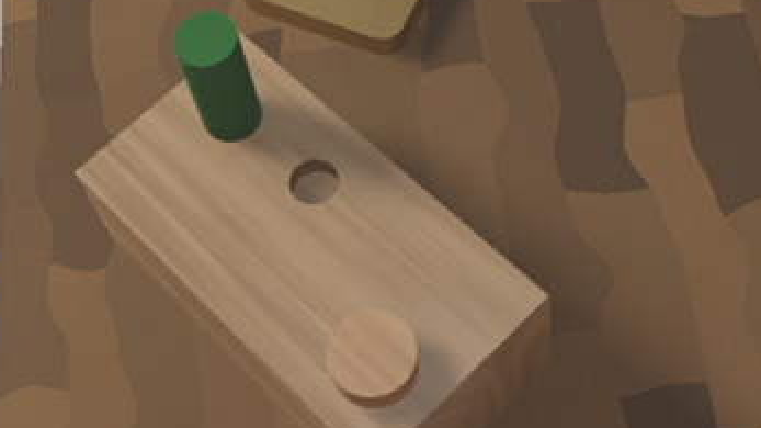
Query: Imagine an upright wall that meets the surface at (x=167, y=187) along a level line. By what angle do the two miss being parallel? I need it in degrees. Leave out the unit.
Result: 90
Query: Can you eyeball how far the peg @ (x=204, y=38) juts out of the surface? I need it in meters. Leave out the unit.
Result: 0.05
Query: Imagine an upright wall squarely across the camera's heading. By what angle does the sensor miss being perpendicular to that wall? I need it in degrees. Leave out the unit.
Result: 27
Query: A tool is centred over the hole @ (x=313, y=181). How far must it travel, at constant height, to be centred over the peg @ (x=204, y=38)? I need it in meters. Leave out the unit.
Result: 0.04
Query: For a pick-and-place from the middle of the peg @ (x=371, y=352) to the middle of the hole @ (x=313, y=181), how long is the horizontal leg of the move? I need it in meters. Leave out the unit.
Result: 0.07
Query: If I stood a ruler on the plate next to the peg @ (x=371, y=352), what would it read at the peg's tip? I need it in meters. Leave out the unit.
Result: 0.01
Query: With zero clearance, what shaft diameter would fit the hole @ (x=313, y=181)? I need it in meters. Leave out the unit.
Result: 0.02
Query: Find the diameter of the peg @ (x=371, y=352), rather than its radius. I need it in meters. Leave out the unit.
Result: 0.03
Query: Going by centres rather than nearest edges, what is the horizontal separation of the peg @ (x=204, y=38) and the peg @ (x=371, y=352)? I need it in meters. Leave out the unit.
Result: 0.11
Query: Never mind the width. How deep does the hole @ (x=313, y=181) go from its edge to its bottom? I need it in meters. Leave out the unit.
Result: 0.01
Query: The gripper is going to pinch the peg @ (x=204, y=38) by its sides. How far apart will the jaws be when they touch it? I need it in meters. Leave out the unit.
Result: 0.02
